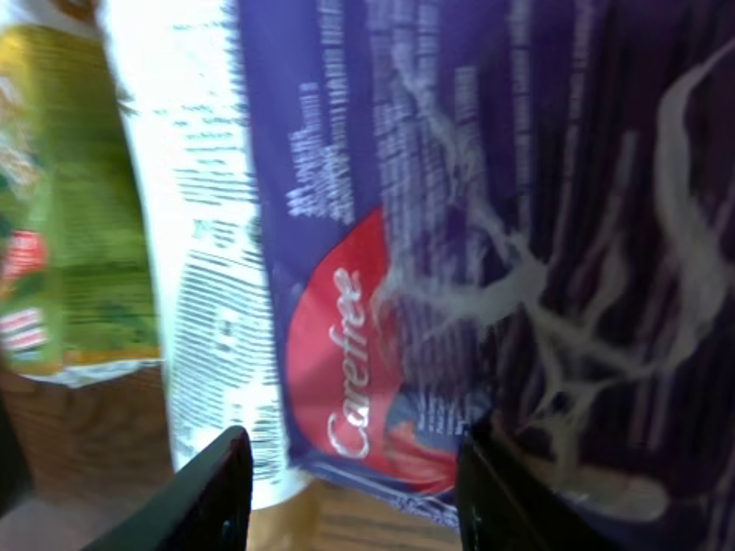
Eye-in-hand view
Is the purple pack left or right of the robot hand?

right

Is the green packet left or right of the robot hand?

left

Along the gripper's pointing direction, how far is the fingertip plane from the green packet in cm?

5.9

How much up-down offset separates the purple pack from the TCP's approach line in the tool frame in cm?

up: 5.4

